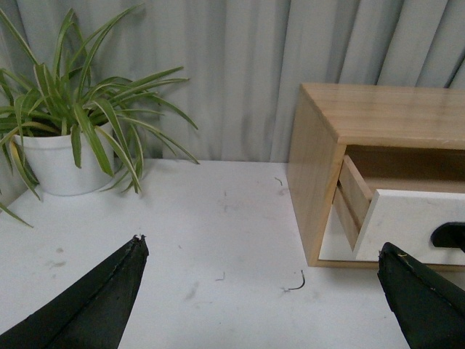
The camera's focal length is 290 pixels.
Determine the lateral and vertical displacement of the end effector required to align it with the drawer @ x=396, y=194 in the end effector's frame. It's 12.7 cm to the right and 6.1 cm down.
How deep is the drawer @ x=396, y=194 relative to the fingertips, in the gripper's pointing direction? The drawer @ x=396, y=194: 12.2 cm.
